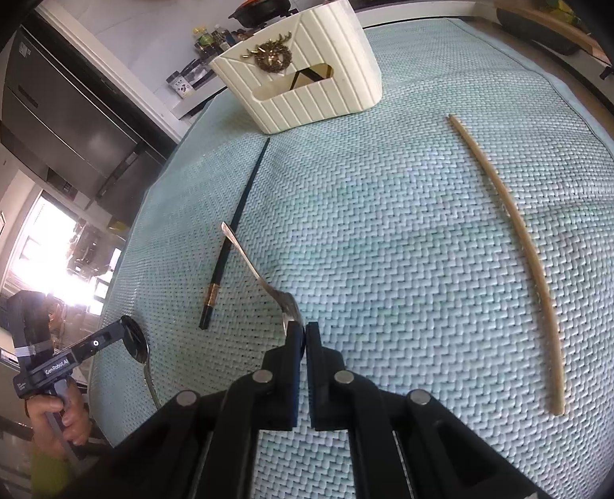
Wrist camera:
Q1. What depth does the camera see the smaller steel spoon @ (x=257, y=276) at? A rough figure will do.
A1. Approximately 17 centimetres.

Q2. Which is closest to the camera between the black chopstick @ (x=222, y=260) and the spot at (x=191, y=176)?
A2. Looks like the black chopstick @ (x=222, y=260).

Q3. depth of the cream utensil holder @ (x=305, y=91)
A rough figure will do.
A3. The depth is 22 centimetres.

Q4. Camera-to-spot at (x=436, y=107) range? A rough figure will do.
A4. I'd say 19 centimetres.

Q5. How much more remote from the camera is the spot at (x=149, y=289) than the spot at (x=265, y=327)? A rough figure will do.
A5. Roughly 10 centimetres farther from the camera.

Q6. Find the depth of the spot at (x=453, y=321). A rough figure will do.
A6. That's 11 centimetres.

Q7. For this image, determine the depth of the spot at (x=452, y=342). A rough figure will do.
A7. Roughly 10 centimetres from the viewpoint.

